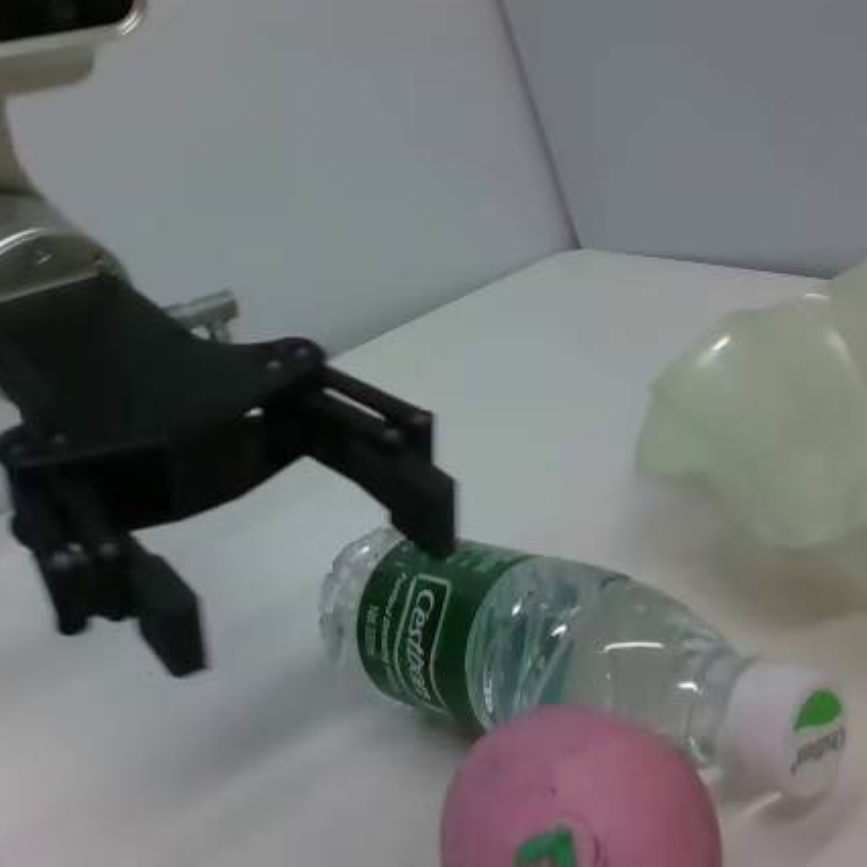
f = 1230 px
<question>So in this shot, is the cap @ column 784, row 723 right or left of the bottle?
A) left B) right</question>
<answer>B) right</answer>
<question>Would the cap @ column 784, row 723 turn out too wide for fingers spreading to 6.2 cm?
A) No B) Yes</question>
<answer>A) No</answer>
